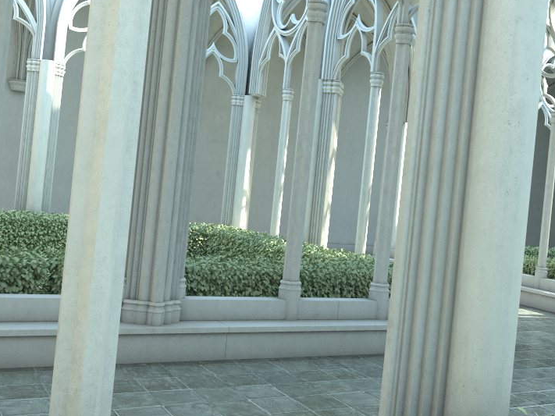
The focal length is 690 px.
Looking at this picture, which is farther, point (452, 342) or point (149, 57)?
point (149, 57)

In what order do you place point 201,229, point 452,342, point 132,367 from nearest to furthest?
point 452,342 → point 132,367 → point 201,229

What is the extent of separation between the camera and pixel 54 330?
6.51 m

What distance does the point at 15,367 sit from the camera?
6.43 meters

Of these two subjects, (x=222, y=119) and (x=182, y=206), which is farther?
(x=222, y=119)

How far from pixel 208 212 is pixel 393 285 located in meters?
18.2

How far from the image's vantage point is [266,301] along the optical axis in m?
7.88

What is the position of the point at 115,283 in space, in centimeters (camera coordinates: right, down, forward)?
(-57, 27, 248)

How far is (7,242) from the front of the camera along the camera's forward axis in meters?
13.7

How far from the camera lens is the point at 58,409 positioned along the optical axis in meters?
2.42

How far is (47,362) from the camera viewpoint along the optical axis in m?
6.55

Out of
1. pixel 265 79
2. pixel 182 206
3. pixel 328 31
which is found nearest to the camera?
pixel 182 206

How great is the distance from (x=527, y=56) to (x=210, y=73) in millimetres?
18518

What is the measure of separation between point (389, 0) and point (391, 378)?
16135 millimetres

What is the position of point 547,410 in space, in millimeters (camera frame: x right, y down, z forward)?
(2551, 1919, 6432)

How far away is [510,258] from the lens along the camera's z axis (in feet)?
9.54

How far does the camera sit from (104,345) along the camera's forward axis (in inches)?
96.3

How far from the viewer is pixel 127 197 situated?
248 centimetres

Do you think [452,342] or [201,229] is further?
[201,229]

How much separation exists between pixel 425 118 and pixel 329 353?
17.5 ft

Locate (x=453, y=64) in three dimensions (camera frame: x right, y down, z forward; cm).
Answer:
(78, -63, 301)

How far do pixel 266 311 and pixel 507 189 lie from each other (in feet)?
17.3

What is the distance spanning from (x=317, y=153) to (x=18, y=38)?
9.61 meters
